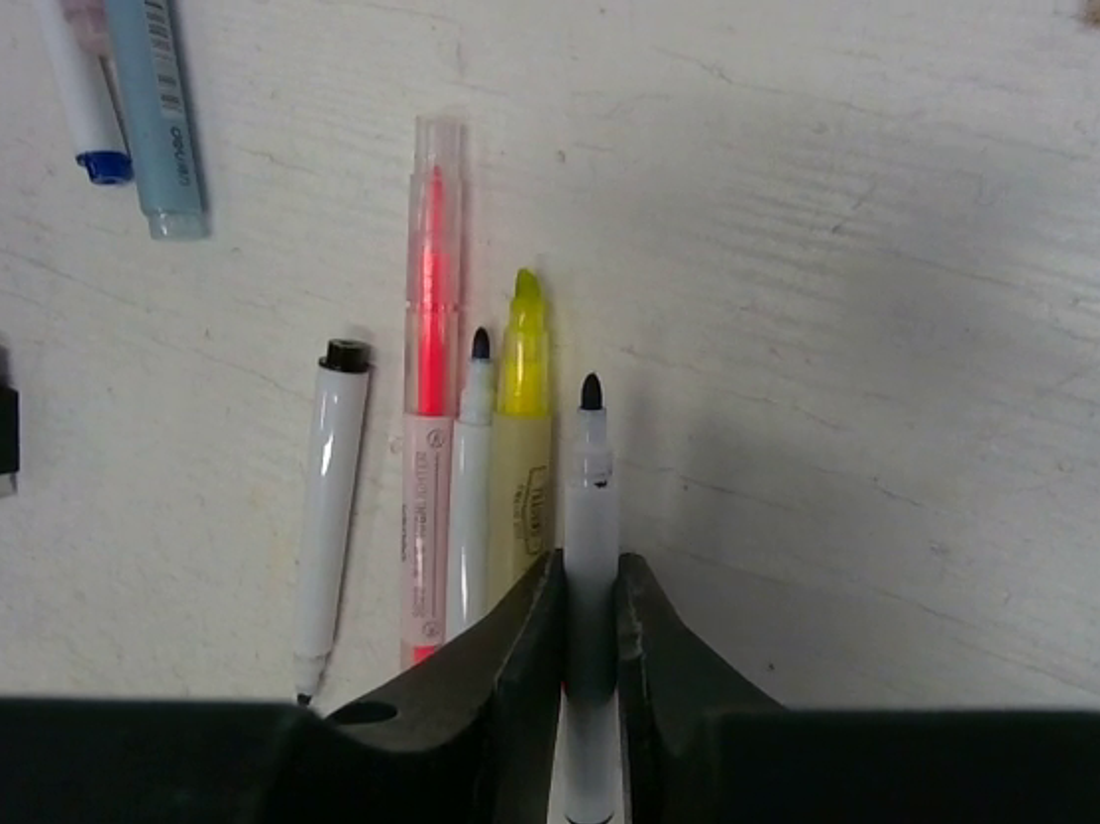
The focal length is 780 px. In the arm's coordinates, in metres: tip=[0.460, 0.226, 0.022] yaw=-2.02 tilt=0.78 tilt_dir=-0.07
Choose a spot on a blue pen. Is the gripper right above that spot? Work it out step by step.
Blue pen: at (137, 50)
Spot straight below the gripper: (592, 573)
Error right in the image ≈ -0.093 m
Error up in the image ≈ 0.101 m
Image right, in the arm's axes = (cos(yaw), sin(yaw)) = (cos(-2.02), sin(-2.02)) = (-0.434, -0.901)
Image up, in the arm's axes = (-sin(yaw), cos(yaw)) = (0.901, -0.434)
Move = error right · image right + error up · image up = -0.093 · (-0.434, -0.901) + 0.101 · (0.901, -0.434) = (0.131, 0.040) m
Goal = tip + move = (0.460, 0.226) + (0.131, 0.040) = (0.591, 0.266) m
Distance to move = √(0.131² + 0.040²) = 0.137 m
Lined up (within 0.02 m)? 0.137 ≥ 0.02, so no
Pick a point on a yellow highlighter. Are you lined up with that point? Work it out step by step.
Yellow highlighter: at (520, 506)
Spot straight below the gripper: (592, 573)
Error right in the image ≈ -0.013 m
Error up in the image ≈ 0.013 m
Image right, in the arm's axes = (cos(yaw), sin(yaw)) = (cos(-2.02), sin(-2.02)) = (-0.434, -0.901)
Image up, in the arm's axes = (-sin(yaw), cos(yaw)) = (0.901, -0.434)
Move = error right · image right + error up · image up = -0.013 · (-0.434, -0.901) + 0.013 · (0.901, -0.434) = (0.017, 0.006) m
Goal = tip + move = (0.460, 0.226) + (0.017, 0.006) = (0.477, 0.232) m
Distance to move = √(0.017² + 0.006²) = 0.018 m
Lined up (within 0.02 m)? 0.018 < 0.02, so yes
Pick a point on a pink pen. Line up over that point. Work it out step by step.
Pink pen: at (433, 308)
Spot straight below the gripper: (592, 573)
Error right in the image ≈ -0.031 m
Error up in the image ≈ 0.051 m
Image right, in the arm's axes = (cos(yaw), sin(yaw)) = (cos(-2.02), sin(-2.02)) = (-0.434, -0.901)
Image up, in the arm's axes = (-sin(yaw), cos(yaw)) = (0.901, -0.434)
Move = error right · image right + error up · image up = -0.031 · (-0.434, -0.901) + 0.051 · (0.901, -0.434) = (0.059, 0.006) m
Goal = tip + move = (0.460, 0.226) + (0.059, 0.006) = (0.519, 0.232) m
Distance to move = √(0.059² + 0.006²) = 0.059 m
Lined up already (within 0.02 m)? 0.059 ≥ 0.02, so no
